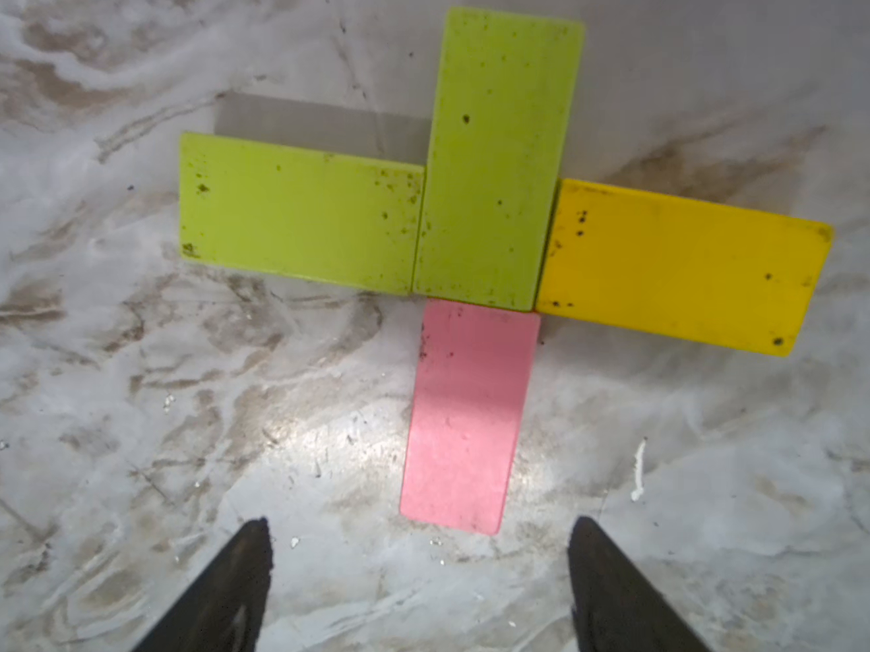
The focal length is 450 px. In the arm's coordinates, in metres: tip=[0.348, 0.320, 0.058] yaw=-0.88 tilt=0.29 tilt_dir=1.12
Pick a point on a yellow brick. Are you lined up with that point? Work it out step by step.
Yellow brick: pixel (682, 266)
Going straight down, the gripper lands at: (435, 472)
Error right in the picture: about 0.057 m
Error up in the picture: about 0.054 m
Picture right, in the arm's axes = (cos(yaw), sin(yaw)) = (cos(-0.88), sin(-0.88)) = (0.637, -0.771)
Picture up, in the arm's axes = (-sin(yaw), cos(yaw)) = (0.771, 0.637)
Move = error right * picture right + error up * picture up = 0.057 * (0.637, -0.771) + 0.054 * (0.771, 0.637) = (0.078, -0.010) m
Target = tip + move = (0.348, 0.320) + (0.078, -0.010) = (0.426, 0.310) m
Length of the move = sqrt(0.078^2 + (-0.010)^2) = 0.079 m
Lined up (within 0.02 m)? 0.079 >= 0.02, so no
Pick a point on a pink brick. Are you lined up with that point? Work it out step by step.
Pink brick: pixel (467, 414)
Going straight down, the gripper lands at: (435, 472)
Error right in the picture: about 0.008 m
Error up in the picture: about 0.016 m
Picture right, in the arm's axes = (cos(yaw), sin(yaw)) = (cos(-0.88), sin(-0.88)) = (0.637, -0.771)
Picture up, in the arm's axes = (-sin(yaw), cos(yaw)) = (0.771, 0.637)
Move = error right * picture right + error up * picture up = 0.008 * (0.637, -0.771) + 0.016 * (0.771, 0.637) = (0.017, 0.004) m
Target = tip + move = (0.348, 0.320) + (0.017, 0.004) = (0.365, 0.324) m
Length of the move = sqrt(0.017^2 + 0.004^2) = 0.017 m
Lined up (within 0.02 m)? 0.017 < 0.02, so yes
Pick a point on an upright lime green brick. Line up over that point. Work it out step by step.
Upright lime green brick: pixel (500, 161)
Going straight down, the gripper lands at: (435, 472)
Error right in the picture: about 0.015 m
Error up in the picture: about 0.076 m
Picture right, in the arm's axes = (cos(yaw), sin(yaw)) = (cos(-0.88), sin(-0.88)) = (0.637, -0.771)
Picture up, in the arm's axes = (-sin(yaw), cos(yaw)) = (0.771, 0.637)
Move = error right * picture right + error up * picture up = 0.015 * (0.637, -0.771) + 0.076 * (0.771, 0.637) = (0.068, 0.037) m
Target = tip + move = (0.348, 0.320) + (0.068, 0.037) = (0.416, 0.357) m
Length of the move = sqrt(0.068^2 + 0.037^2) = 0.077 m
Lined up already (within 0.02 m)? 0.077 >= 0.02, so no
